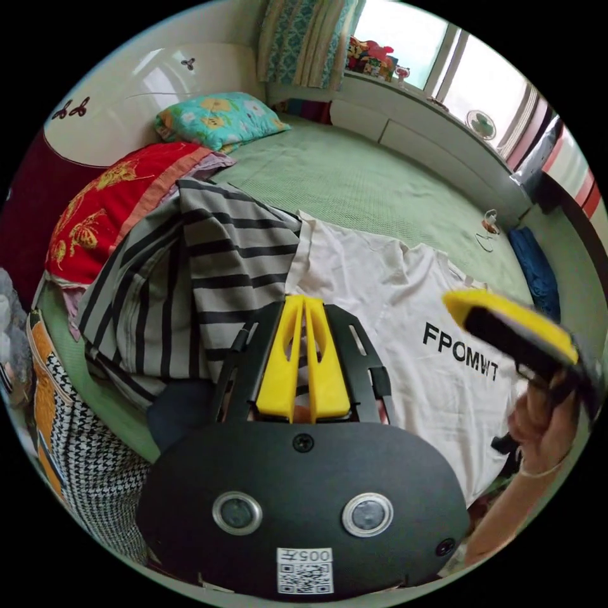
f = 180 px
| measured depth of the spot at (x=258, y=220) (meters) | 0.21 |
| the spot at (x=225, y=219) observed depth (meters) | 0.17 |
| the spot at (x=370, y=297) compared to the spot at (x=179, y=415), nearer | spot at (x=179, y=415) |
